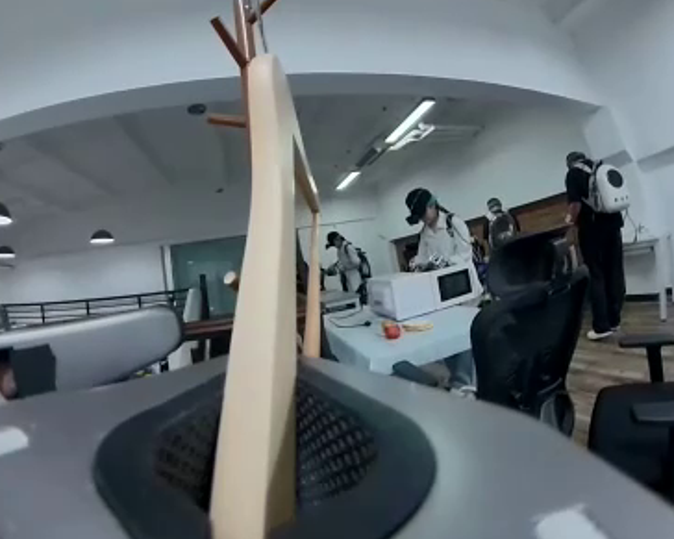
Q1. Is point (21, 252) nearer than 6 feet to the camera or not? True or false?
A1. false

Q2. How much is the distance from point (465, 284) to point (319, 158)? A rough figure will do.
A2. 15 feet

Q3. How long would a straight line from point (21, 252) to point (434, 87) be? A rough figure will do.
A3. 30 feet

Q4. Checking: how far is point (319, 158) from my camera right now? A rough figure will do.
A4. 18 feet

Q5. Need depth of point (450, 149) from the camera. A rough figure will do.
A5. 16 feet

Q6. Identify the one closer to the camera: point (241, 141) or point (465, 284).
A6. point (465, 284)

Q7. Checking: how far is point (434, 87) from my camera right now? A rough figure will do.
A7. 5 feet

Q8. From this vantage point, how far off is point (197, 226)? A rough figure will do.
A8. 20 feet

